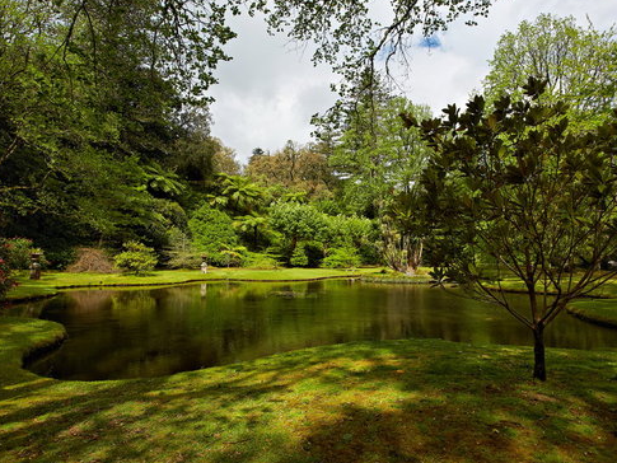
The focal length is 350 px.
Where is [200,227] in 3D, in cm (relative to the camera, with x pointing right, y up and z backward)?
(-1039, 45, -3497)

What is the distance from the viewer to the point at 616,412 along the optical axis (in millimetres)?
3287

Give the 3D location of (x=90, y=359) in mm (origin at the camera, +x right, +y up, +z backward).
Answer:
(-4940, -2913, -8418)

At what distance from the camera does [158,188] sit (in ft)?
108

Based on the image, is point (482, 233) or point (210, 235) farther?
point (210, 235)

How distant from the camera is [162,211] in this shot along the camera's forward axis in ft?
102

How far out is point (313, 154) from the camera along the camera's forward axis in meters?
53.2

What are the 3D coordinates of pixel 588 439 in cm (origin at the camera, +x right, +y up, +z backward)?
(234, -173, -284)

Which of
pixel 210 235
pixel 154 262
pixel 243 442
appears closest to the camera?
pixel 243 442

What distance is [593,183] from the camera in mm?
3167

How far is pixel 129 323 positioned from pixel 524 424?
11803 millimetres

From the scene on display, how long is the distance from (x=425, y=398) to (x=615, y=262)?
112ft

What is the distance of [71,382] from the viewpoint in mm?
6151

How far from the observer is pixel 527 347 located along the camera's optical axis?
6940mm

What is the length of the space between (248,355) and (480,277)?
238 inches

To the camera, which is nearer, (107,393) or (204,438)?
(204,438)

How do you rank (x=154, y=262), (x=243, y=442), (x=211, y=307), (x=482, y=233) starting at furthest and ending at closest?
(x=154, y=262) → (x=211, y=307) → (x=482, y=233) → (x=243, y=442)

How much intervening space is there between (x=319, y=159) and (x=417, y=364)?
161 ft

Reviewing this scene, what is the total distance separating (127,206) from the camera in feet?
88.5

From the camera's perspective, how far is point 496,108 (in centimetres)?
388

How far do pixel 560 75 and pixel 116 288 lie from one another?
29.9 meters

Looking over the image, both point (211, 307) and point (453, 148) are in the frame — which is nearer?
point (453, 148)

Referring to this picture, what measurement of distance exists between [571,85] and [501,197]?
78.1 ft
